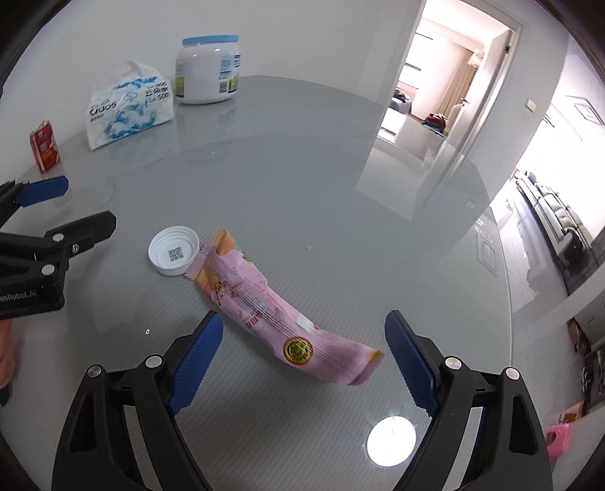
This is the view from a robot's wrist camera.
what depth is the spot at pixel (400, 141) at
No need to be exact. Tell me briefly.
Estimated at 436 mm.
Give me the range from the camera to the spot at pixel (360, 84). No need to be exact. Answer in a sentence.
I'd say 1492 mm.
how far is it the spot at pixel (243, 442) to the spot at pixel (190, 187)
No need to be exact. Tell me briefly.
About 225 mm.
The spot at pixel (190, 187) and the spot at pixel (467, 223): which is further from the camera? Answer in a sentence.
I think the spot at pixel (467, 223).
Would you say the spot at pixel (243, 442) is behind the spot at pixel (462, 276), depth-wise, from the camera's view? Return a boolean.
false
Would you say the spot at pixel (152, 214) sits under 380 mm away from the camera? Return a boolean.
true
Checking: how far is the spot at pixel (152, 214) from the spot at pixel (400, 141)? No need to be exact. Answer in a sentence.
I get 487 mm.
